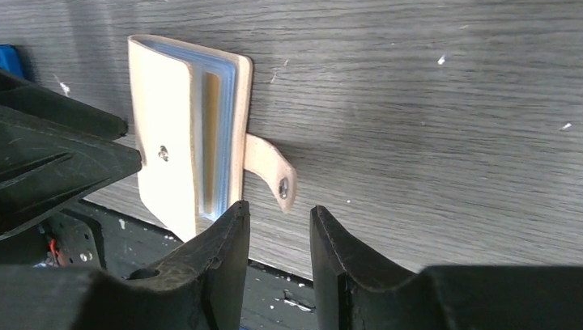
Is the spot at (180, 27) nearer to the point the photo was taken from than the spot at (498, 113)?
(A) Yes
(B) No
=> B
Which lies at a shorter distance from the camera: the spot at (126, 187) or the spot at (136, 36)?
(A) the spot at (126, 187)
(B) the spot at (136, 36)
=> B
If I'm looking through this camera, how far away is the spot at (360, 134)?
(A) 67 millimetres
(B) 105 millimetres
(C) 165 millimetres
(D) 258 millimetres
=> C
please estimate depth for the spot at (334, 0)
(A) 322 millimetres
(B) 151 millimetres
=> B
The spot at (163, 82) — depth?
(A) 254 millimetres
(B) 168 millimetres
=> B
